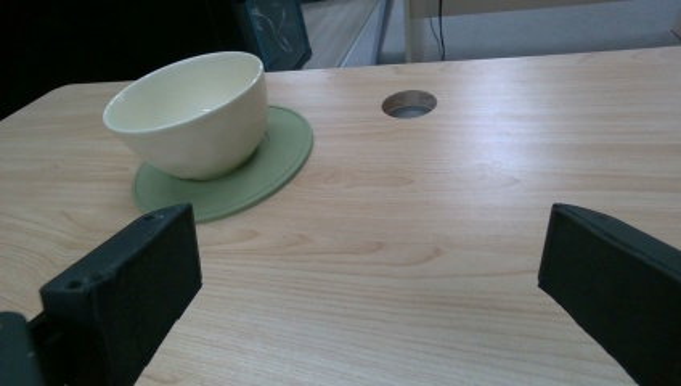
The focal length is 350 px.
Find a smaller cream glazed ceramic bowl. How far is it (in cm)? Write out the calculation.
Location: (183, 135)
Edges: (122, 140), (266, 99)
Size in the image = sqrt((266 - 122)**2 + (140 - 99)**2) = 150 px
Real size ~ 9.9 cm
Distance from the camera = focal length * real size / size in the image = 350 * 9.9 / 150 = 23.1 cm
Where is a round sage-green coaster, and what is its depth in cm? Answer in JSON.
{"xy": [224, 197], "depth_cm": 25.8}
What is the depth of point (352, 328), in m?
0.173
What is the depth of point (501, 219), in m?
0.205
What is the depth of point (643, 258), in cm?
6.5
